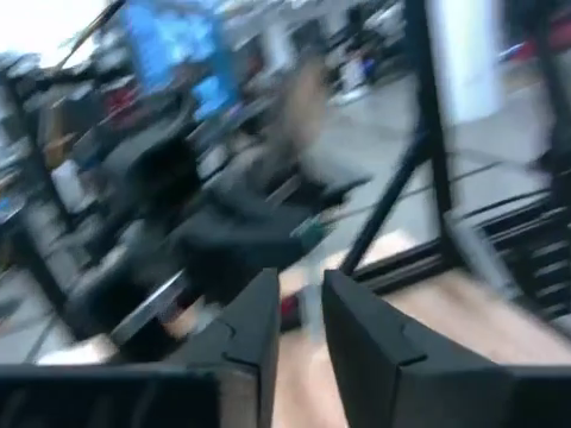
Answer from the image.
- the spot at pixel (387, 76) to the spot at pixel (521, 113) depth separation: 177.7 centimeters
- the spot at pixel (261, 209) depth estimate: 20.6 centimeters
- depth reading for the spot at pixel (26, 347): 239.5 centimeters
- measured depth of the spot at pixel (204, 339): 6.6 centimeters
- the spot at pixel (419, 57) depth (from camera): 52.5 centimeters
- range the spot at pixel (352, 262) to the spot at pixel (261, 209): 41.9 centimeters
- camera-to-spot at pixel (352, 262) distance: 60.1 centimeters
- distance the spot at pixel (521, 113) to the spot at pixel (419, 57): 411.6 centimeters
